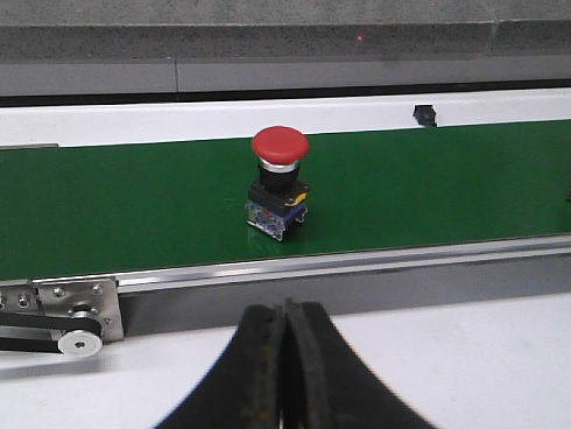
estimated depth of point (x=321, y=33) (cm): 63.8
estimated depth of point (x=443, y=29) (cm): 65.7
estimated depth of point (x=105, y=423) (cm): 37.4
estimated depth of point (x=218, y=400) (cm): 8.0
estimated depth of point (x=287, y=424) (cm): 11.0
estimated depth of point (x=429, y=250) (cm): 41.8
